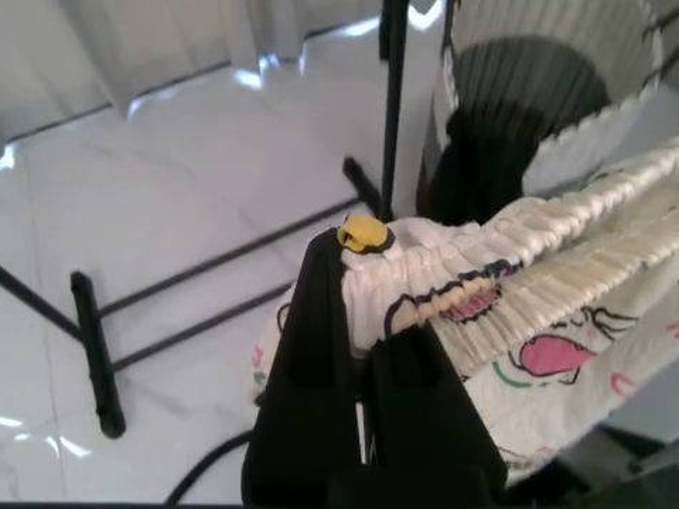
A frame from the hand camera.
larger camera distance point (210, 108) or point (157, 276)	Point (210, 108).
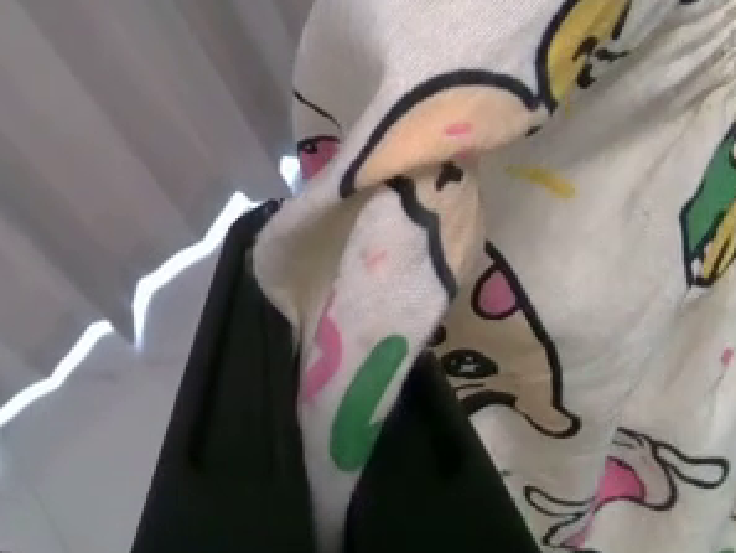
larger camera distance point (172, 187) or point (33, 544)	Point (172, 187).
